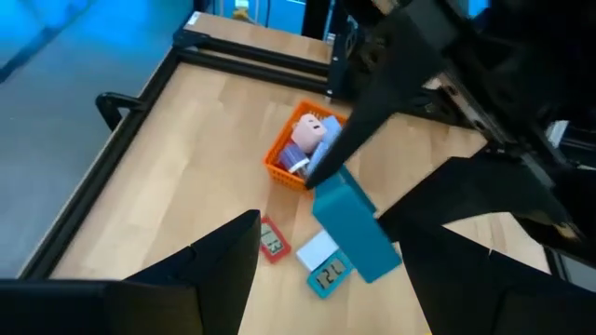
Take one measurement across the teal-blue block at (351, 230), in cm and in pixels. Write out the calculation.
Physical span ~ 1.6 cm
Endpoints: (335, 242), (373, 214)
Span in the image = sqrt((373 - 335)**2 + (242 - 214)**2) = 47 px
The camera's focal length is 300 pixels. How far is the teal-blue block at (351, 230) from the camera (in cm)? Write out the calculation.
Depth = focal length * physical span / span in the image = 300 * 1.6 / 47 = 10.2 cm
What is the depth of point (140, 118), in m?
0.508
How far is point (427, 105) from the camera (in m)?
0.605
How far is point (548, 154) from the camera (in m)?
0.125
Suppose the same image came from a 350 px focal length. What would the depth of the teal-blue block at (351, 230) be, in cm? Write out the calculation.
Depth = focal length * physical span / span in the image = 350 * 1.6 / 47 = 11.9 cm
